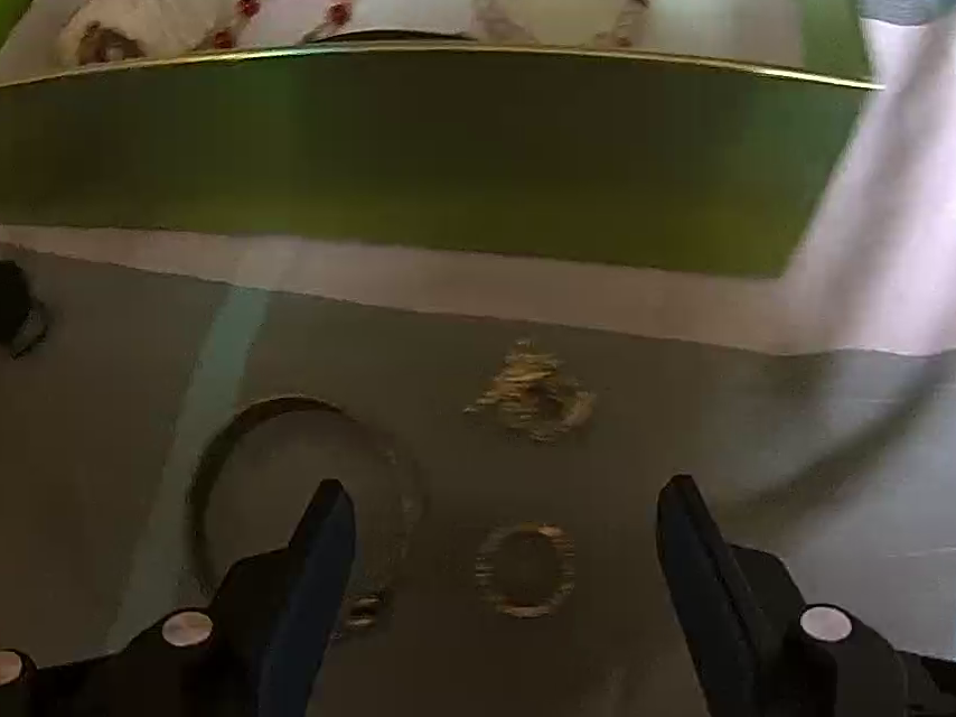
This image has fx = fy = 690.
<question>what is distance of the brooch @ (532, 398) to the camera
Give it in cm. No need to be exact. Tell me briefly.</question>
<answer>16 cm.</answer>
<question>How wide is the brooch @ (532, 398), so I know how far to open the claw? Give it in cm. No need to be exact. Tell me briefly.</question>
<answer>About 2 cm, judging by the image.</answer>
